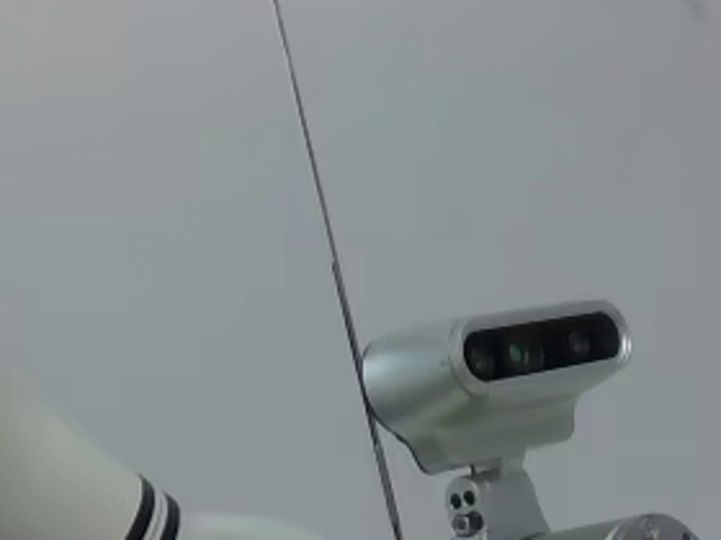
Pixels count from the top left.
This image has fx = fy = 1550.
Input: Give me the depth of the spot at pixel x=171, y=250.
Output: The spot at pixel x=171, y=250 has a depth from the camera of 86.9 cm.
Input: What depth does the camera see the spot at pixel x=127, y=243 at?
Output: The estimated depth of the spot at pixel x=127, y=243 from the camera is 86.7 cm.
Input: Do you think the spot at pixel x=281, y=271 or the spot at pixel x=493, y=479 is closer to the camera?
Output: Comparing how far the spot at pixel x=281, y=271 and the spot at pixel x=493, y=479 are from the camera, the nearer is the spot at pixel x=493, y=479.
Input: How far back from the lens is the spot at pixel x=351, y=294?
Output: The spot at pixel x=351, y=294 has a depth from the camera of 88.0 cm.
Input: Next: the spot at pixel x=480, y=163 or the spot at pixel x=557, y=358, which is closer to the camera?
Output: Of the spot at pixel x=480, y=163 and the spot at pixel x=557, y=358, the shallower in depth is the spot at pixel x=557, y=358.
